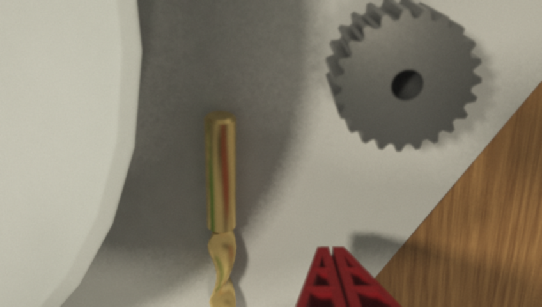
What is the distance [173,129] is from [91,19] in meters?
0.044

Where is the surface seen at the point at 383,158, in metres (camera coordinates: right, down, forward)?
(0.032, 0.002, 0.136)

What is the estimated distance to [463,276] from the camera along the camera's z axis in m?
0.157

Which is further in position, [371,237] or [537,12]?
[371,237]

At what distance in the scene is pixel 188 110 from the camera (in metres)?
0.130

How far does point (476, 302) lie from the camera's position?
16.2cm

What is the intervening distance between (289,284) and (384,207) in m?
0.041

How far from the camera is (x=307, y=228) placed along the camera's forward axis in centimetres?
14.6

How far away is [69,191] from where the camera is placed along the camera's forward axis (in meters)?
0.105

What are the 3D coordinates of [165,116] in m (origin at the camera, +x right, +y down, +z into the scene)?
(-0.029, -0.010, 0.130)

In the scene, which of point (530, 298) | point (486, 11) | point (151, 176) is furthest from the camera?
point (530, 298)

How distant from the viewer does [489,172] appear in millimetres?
140

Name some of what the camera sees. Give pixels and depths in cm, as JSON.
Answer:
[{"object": "gear", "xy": [413, 91], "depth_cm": 11.1}]

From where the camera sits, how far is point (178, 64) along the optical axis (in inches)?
4.89

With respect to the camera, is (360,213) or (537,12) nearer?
(537,12)

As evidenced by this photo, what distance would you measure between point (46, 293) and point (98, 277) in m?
0.060

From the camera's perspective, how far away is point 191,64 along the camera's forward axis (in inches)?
4.89
